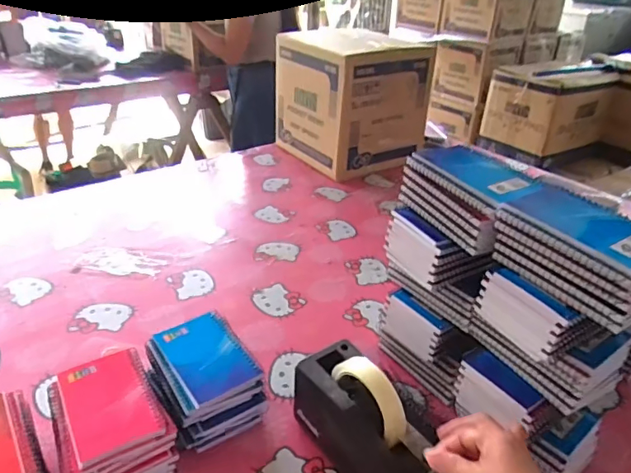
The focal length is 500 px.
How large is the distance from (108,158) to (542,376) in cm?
222.2

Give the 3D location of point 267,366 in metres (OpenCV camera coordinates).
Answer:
(-0.065, 0.176, 0.675)

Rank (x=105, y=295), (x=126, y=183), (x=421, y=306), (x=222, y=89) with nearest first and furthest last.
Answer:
(x=421, y=306)
(x=105, y=295)
(x=126, y=183)
(x=222, y=89)

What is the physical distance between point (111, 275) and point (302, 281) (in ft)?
1.052

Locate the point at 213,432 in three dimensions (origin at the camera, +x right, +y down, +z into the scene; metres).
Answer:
(-0.113, 0.216, 0.549)

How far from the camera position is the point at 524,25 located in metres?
2.321

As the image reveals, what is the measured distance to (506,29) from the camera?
225.7cm

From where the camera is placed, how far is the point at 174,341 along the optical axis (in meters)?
0.604

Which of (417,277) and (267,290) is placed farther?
(267,290)

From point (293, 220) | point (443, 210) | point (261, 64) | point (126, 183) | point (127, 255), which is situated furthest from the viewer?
point (261, 64)

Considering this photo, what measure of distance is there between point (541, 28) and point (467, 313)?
7.581 feet

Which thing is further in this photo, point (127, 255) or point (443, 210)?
point (127, 255)

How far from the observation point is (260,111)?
1.938 metres

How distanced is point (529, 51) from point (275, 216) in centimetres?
194.9

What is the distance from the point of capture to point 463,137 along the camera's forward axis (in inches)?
98.39

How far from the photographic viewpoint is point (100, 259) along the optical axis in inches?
34.42

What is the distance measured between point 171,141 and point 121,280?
6.069ft

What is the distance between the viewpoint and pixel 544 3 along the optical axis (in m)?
2.331

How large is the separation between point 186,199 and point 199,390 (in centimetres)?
64.7

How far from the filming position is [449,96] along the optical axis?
246.9cm

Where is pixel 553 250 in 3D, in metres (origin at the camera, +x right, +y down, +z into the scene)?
(0.212, 0.013, 0.444)

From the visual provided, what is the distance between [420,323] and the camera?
2.009ft
